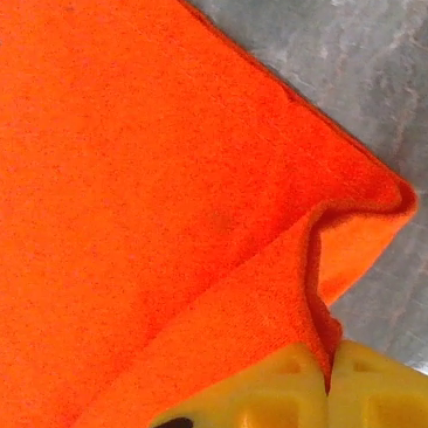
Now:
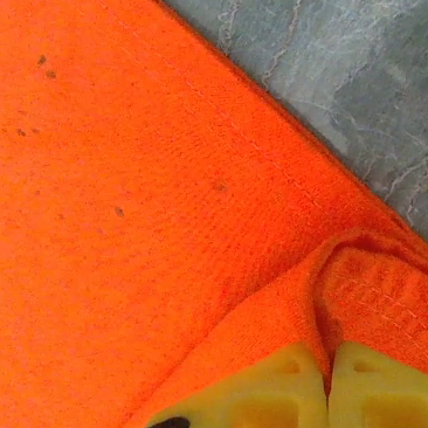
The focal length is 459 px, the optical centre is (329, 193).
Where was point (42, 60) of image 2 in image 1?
out of view
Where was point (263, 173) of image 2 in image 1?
out of view
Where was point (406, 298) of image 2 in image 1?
[209, 81]
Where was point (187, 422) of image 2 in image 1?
on the gripper
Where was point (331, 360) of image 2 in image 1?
on the gripper
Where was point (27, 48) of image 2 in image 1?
out of view
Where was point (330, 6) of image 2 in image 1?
out of view
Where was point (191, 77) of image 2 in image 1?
out of view
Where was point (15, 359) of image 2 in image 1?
out of view
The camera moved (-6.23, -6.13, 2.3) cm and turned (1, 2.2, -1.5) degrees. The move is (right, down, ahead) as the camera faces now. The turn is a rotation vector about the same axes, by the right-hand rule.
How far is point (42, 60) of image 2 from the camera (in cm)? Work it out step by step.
In image 1: out of view, so can't triangulate
Estimated depth ≈ 13.3 cm
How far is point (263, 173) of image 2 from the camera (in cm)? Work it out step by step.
In image 1: out of view, so can't triangulate
Estimated depth ≈ 12.6 cm
